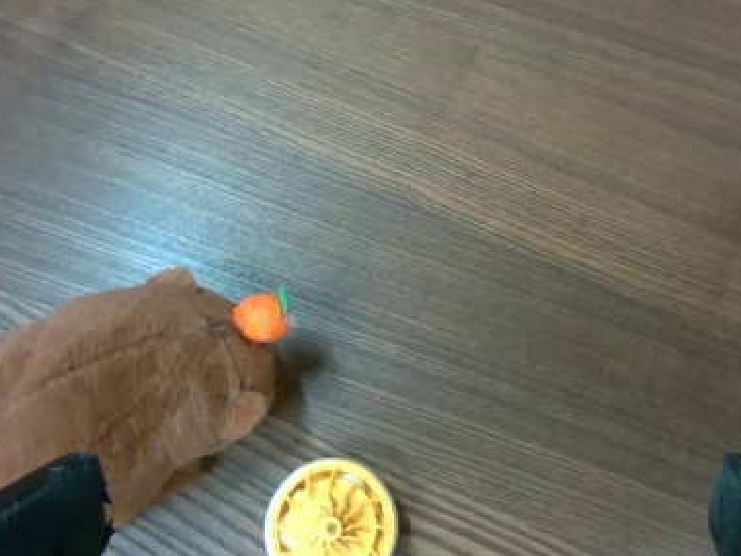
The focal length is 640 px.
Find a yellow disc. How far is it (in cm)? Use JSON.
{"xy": [330, 523], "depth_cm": 24.3}
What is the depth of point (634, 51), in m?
0.36
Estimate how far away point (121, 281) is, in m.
0.29
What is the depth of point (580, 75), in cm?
34.9
